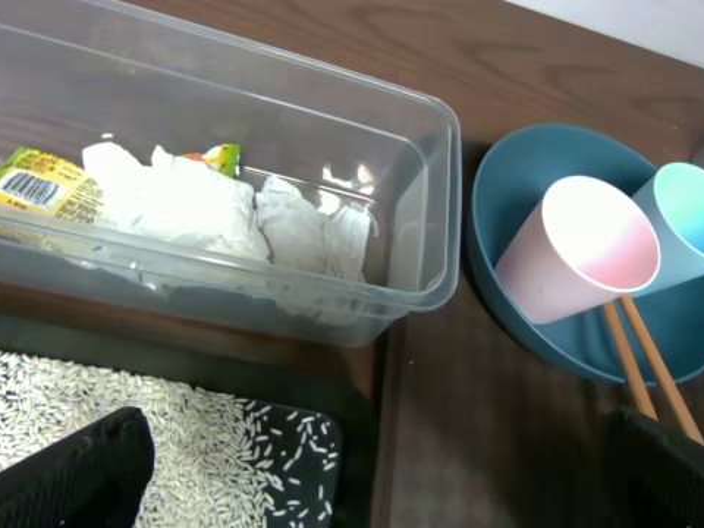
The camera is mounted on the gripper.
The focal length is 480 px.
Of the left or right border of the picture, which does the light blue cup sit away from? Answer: Left.
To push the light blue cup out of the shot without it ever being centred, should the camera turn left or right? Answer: Left.
